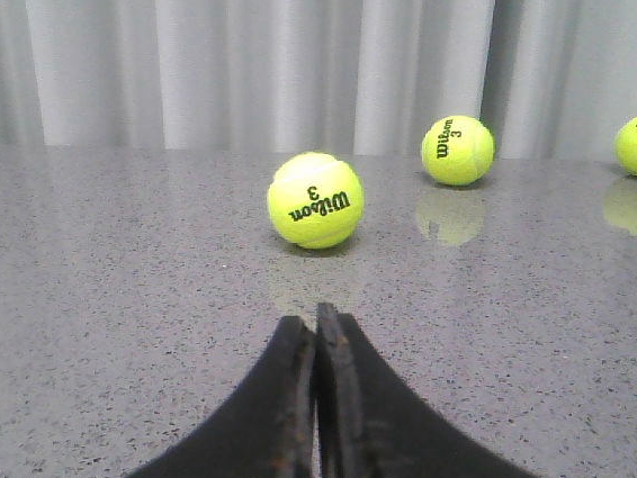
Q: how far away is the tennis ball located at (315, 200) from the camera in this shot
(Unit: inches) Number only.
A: 14.3
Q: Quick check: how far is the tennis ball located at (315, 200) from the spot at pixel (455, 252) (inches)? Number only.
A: 4.4
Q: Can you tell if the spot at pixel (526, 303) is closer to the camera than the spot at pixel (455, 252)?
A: Yes.
